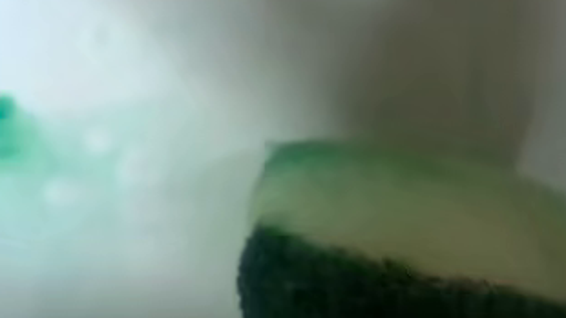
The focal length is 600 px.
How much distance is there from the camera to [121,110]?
80 mm

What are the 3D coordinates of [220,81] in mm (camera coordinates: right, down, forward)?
(-8, -10, 83)

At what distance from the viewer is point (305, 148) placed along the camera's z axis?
89mm

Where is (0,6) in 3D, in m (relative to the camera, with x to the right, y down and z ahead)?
(-0.030, -0.016, 0.073)

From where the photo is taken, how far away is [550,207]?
0.10 m

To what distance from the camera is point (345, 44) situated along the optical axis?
0.09 m

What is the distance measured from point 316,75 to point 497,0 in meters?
0.03

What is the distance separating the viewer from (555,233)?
0.10 meters

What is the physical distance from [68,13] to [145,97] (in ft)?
0.04

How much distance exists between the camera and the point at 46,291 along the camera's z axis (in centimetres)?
8.2

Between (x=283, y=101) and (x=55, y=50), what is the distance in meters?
0.03

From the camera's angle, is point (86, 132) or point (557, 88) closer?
point (86, 132)

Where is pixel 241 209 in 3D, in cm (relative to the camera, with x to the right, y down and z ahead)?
(-0.6, 0.8, 8.9)

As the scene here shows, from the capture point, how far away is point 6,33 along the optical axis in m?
0.07

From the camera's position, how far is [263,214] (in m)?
0.09

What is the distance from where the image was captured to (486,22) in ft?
0.30

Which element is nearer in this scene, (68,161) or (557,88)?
(68,161)

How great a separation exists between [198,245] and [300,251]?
15mm

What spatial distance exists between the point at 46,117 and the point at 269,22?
30 millimetres

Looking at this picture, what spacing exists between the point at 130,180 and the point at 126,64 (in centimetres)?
1.5
